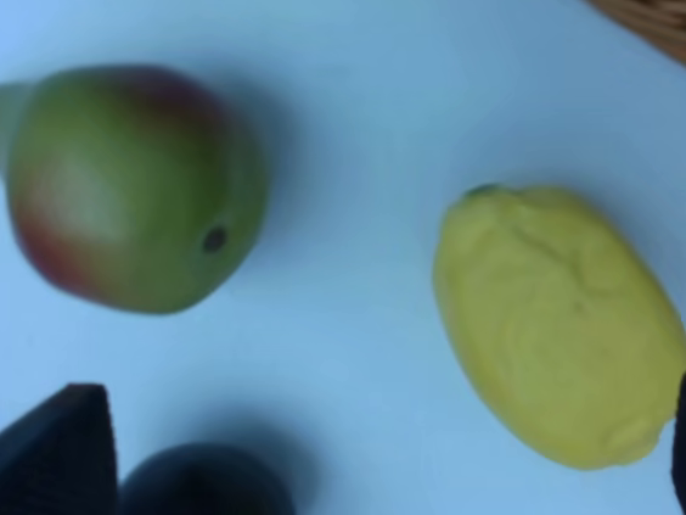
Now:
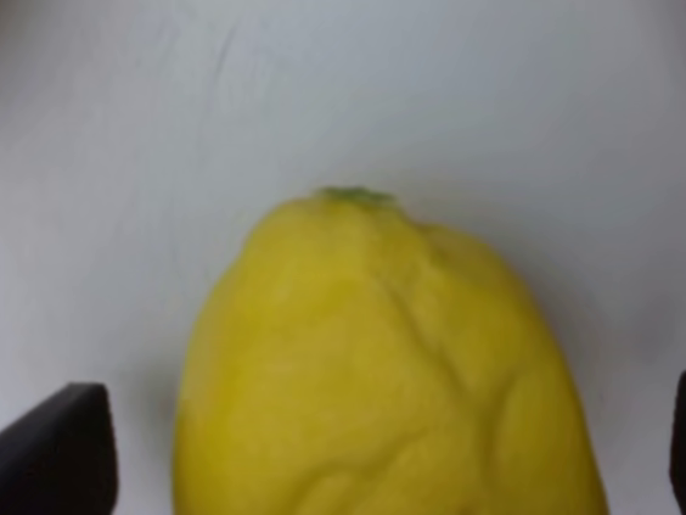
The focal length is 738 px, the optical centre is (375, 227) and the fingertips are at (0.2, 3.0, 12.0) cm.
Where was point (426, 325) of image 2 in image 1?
[532, 234]
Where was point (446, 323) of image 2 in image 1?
[542, 229]
